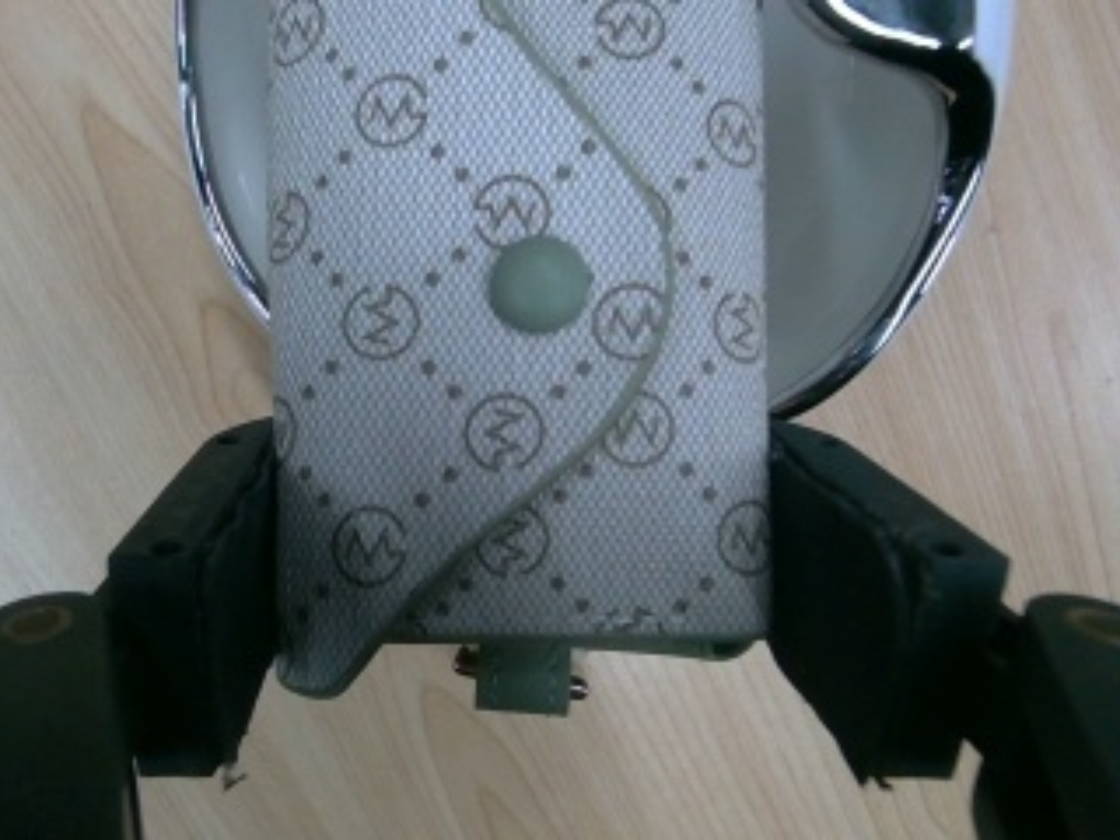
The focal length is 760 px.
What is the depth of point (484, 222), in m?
0.074
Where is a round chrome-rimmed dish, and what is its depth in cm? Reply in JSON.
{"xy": [936, 159], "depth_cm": 10.7}
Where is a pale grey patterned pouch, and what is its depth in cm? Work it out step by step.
Position in the image: (519, 316)
Edges: (275, 348), (761, 341)
Span in the image = √((761 − 275)² + (348 − 341)²) = 486 px
Physical span ≈ 4.9 cm
Distance from the camera = focal length × physical span ÷ span in the image = 760 × 4.9 ÷ 486 = 7.7 cm
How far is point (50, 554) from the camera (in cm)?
20.5
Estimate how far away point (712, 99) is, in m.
0.078
